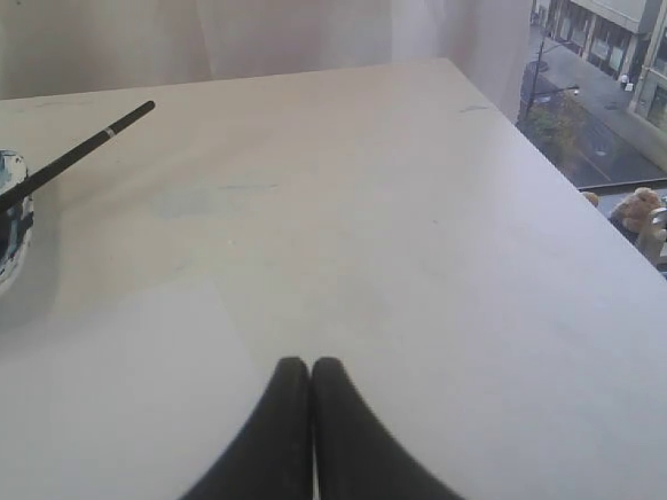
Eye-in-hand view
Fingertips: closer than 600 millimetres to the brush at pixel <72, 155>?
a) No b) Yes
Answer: b
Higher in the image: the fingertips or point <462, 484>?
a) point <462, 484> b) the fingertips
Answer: b
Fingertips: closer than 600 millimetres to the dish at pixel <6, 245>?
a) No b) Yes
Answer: b
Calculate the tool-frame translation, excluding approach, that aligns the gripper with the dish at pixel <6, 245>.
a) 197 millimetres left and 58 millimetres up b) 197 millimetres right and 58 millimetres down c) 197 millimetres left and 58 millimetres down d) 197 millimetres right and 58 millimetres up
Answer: c
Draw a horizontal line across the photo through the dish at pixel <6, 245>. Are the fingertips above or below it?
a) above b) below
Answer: b
